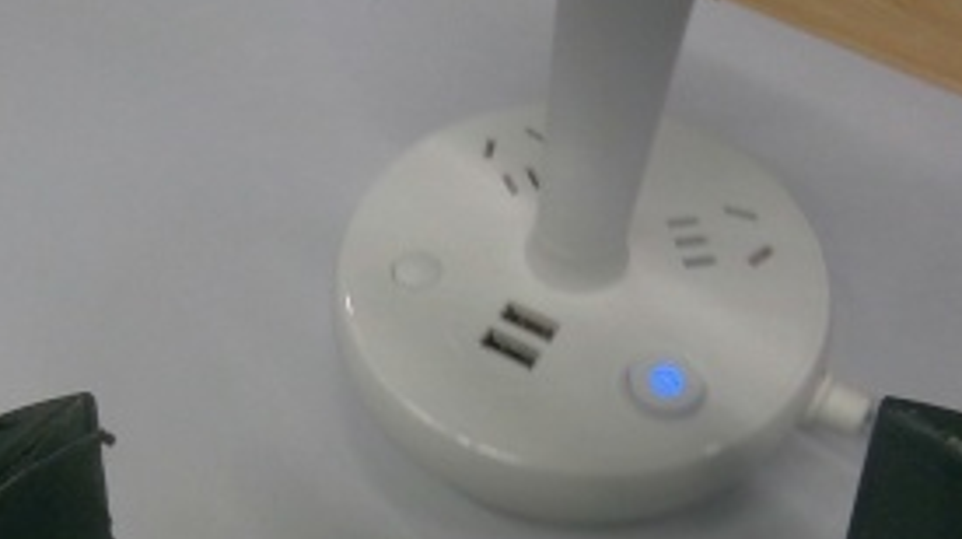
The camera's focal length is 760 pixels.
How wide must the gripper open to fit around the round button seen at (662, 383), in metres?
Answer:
0.015
